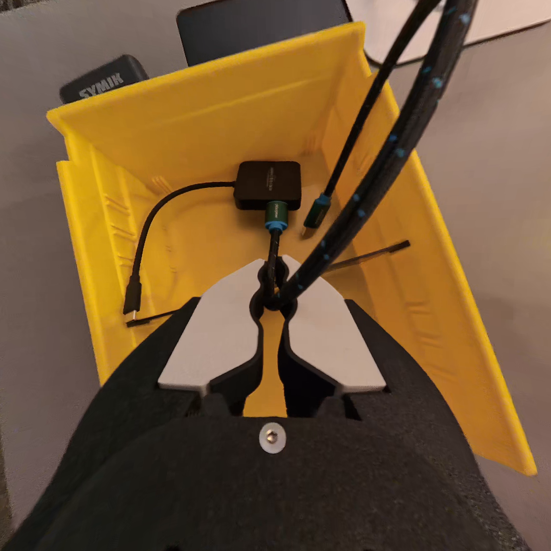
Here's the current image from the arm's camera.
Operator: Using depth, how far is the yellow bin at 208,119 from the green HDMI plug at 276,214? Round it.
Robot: 9 centimeters
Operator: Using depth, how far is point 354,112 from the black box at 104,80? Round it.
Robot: 21 centimeters
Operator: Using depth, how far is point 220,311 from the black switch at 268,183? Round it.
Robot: 16 centimeters
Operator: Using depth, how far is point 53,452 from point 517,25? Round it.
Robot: 65 centimeters
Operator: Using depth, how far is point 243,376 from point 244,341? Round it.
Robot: 1 centimeter
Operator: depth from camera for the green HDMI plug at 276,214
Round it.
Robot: 20 centimeters
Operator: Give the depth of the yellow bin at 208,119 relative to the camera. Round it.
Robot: 18 centimeters
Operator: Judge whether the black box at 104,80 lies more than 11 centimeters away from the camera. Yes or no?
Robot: yes
